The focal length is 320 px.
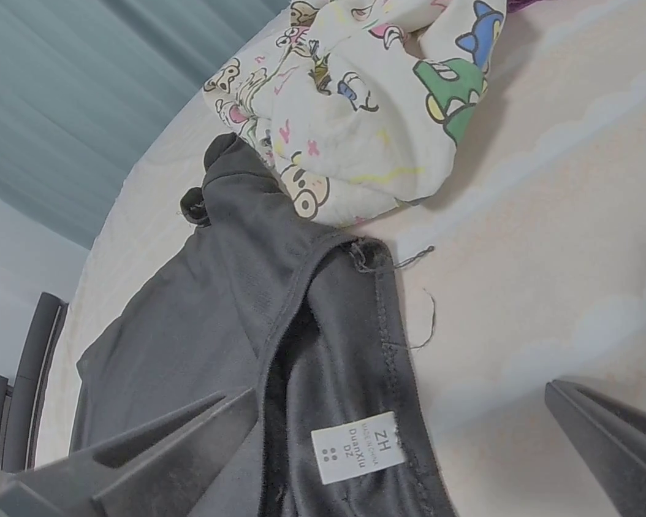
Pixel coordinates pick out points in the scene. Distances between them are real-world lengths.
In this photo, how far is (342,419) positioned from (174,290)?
0.242m

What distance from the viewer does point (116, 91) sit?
4.493 feet

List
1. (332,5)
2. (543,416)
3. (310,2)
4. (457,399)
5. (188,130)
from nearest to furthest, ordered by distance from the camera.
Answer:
(543,416), (457,399), (332,5), (310,2), (188,130)

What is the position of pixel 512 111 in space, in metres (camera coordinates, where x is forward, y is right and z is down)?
(0.135, 0.096, -0.076)

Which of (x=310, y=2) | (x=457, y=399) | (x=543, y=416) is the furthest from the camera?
(x=310, y=2)

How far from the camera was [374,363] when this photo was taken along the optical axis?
0.129 meters

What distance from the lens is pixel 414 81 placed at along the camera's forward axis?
0.120 meters

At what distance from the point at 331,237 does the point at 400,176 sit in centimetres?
4.4

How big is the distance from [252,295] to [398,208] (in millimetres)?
92

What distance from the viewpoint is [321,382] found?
0.482ft

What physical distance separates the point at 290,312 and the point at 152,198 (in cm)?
61.5

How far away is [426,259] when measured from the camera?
0.138 m

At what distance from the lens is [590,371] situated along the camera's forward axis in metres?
0.076

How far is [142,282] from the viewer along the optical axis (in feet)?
1.409

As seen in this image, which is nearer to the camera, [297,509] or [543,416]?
[543,416]

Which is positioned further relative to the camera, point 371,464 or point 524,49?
point 524,49

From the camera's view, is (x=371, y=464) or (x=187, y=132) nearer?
(x=371, y=464)

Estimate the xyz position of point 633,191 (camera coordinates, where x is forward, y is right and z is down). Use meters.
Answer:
(0.081, 0.114, -0.023)

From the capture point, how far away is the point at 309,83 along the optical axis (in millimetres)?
144

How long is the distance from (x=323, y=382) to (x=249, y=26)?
151.7 centimetres

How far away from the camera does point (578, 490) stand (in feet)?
0.211

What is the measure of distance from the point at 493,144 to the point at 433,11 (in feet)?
0.252

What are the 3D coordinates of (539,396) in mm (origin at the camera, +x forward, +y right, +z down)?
(84, 68, 47)
